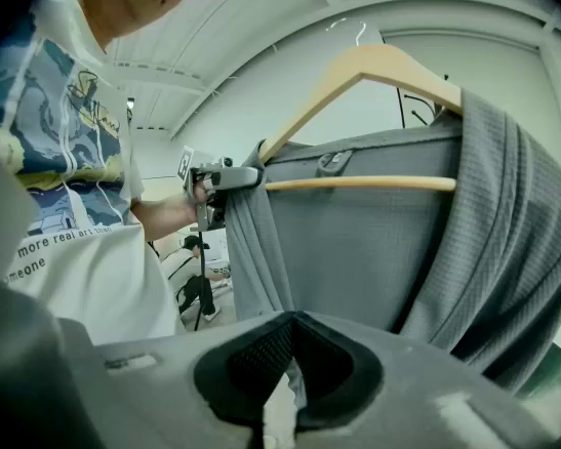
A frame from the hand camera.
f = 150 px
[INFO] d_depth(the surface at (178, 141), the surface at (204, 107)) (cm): 60
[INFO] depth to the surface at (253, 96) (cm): 139
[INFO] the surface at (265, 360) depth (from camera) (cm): 7
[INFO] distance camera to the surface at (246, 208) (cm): 21
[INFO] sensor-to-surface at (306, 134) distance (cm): 113
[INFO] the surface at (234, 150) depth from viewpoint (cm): 163
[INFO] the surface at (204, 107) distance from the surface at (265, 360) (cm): 288
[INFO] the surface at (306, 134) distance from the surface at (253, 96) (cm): 85
